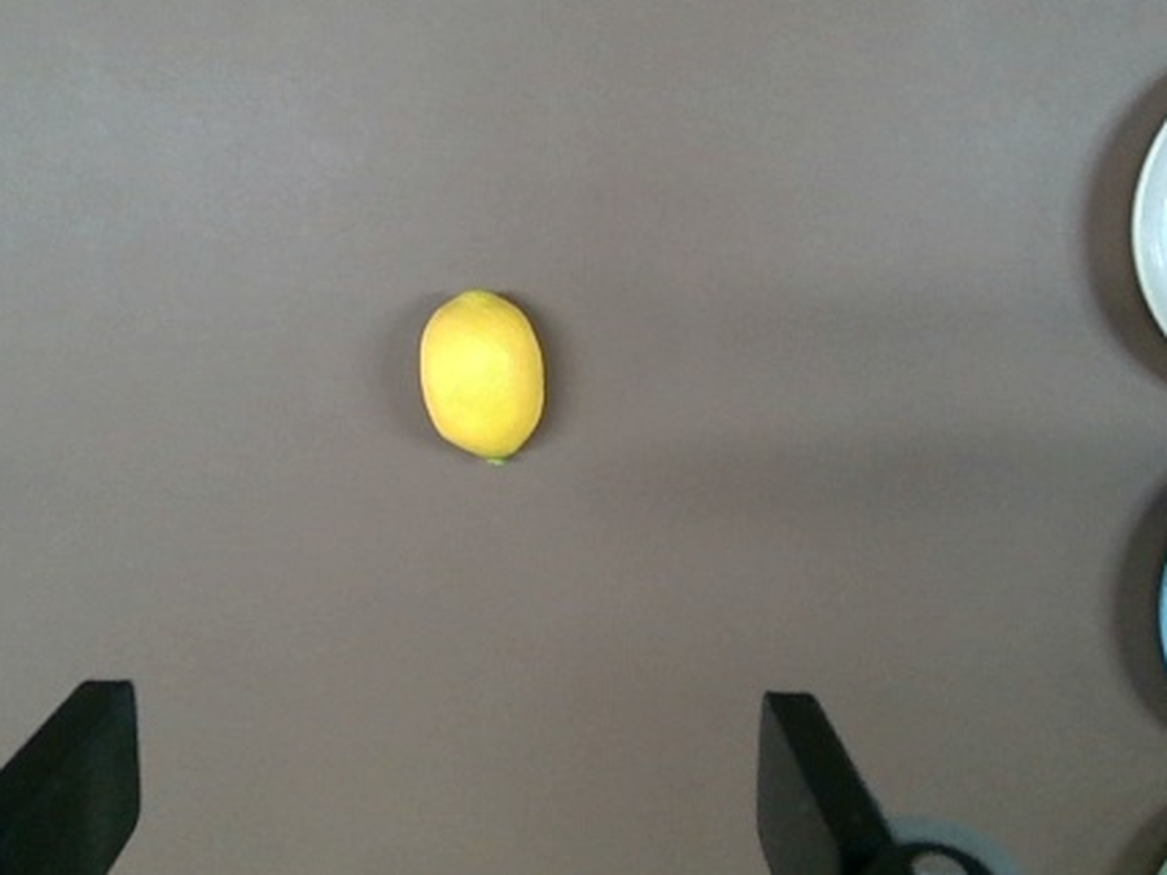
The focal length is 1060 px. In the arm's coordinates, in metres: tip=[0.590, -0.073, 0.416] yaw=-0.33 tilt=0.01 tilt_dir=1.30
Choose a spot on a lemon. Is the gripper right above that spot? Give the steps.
Lemon: pixel (485, 375)
Spot straight below the gripper: (498, 411)
Error right in the picture ≈ -0.005 m
Error up in the picture ≈ 0.018 m
Picture right, in the arm's axes = (cos(yaw), sin(yaw)) = (cos(-0.33), sin(-0.33)) = (0.946, -0.324)
Picture up, in the arm's axes = (-sin(yaw), cos(yaw)) = (0.324, 0.946)
Move = error right * picture right + error up * picture up = -0.005 * (0.946, -0.324) + 0.018 * (0.324, 0.946) = (0.001, 0.019) m
New position = tip + move = (0.590, -0.073) + (0.001, 0.019) = (0.591, -0.054) m
Distance to move = sqrt(0.001^2 + 0.019^2) = 0.019 m
Lined up (within 0.02 m)? 0.019 < 0.02, so yes
